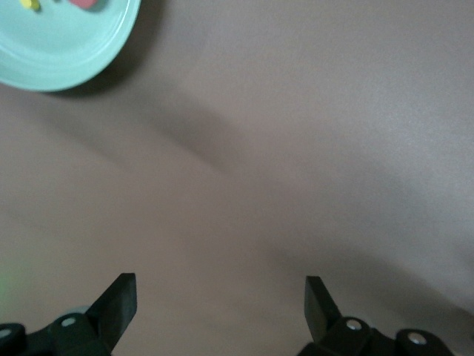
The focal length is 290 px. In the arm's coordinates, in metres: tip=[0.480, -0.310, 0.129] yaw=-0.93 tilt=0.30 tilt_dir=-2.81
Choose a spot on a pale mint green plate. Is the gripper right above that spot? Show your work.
Pale mint green plate: pixel (55, 47)
Where the gripper would land: (241, 194)
Error right in the image ≈ -0.158 m
Error up in the image ≈ 0.138 m
Image right, in the arm's axes = (cos(yaw), sin(yaw)) = (cos(-0.93), sin(-0.93)) = (0.598, -0.802)
Image up, in the arm's axes = (-sin(yaw), cos(yaw)) = (0.802, 0.598)
Move = error right × image right + error up × image up = -0.158 × (0.598, -0.802) + 0.138 × (0.802, 0.598) = (0.016, 0.209) m
Goal = tip + move = (0.480, -0.310) + (0.016, 0.209) = (0.496, -0.101) m
Distance to move = √(0.016² + 0.209²) = 0.210 m
Lined up (within 0.02 m)? 0.210 ≥ 0.02, so no
